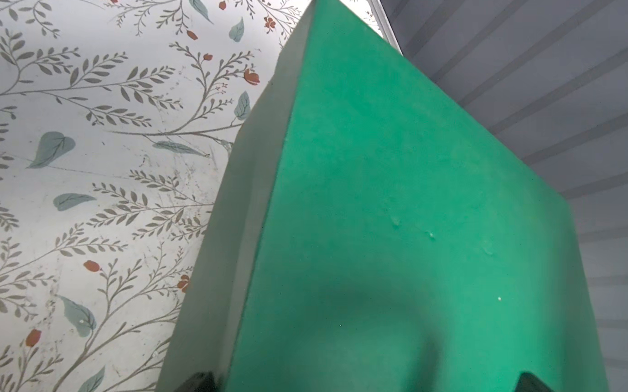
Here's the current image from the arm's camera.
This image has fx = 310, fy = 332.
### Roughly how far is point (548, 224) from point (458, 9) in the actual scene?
approximately 13.8 in

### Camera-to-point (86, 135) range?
approximately 10.7 in

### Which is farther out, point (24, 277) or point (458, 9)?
point (458, 9)

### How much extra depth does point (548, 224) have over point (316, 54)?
approximately 2.2 in

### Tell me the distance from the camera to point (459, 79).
approximately 16.8 in

